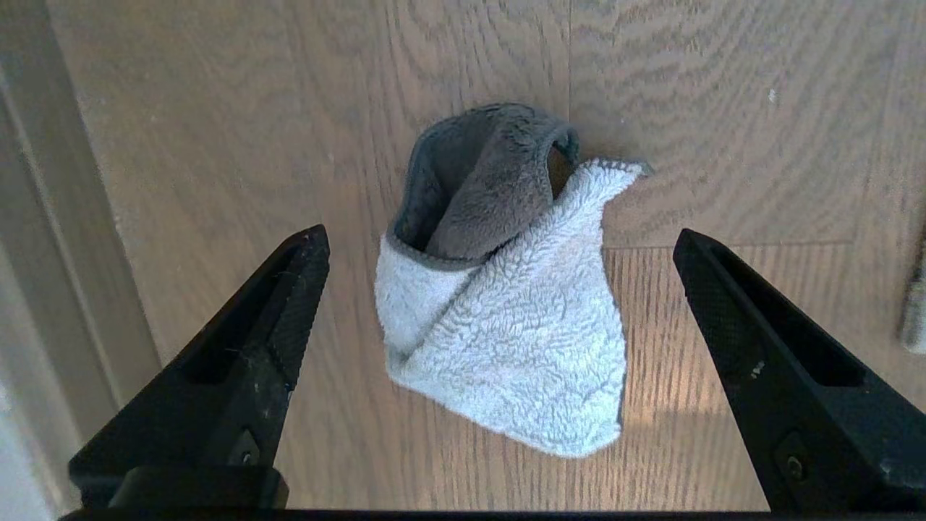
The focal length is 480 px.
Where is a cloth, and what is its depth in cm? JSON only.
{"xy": [507, 333], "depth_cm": 19.1}
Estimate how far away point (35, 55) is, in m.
0.211
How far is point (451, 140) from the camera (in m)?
0.193
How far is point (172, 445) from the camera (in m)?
0.063
